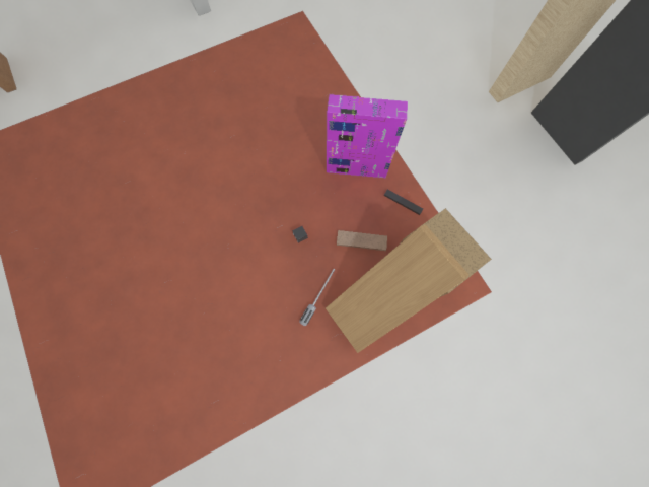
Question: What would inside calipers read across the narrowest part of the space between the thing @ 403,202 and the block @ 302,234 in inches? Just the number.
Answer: 7.6

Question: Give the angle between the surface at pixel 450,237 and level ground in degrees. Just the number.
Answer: 0

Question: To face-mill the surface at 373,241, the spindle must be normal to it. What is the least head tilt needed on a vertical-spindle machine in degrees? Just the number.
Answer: 1

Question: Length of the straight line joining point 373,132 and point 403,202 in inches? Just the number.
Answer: 7.4

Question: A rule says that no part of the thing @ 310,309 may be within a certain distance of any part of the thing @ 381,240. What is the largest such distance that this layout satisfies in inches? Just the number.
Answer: 2.1

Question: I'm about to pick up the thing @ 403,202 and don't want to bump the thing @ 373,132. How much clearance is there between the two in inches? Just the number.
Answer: 1.2

